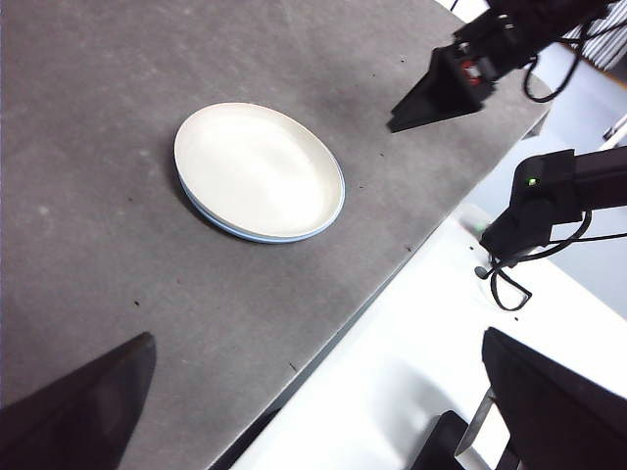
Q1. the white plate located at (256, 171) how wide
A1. That'd be about 20.7 centimetres.

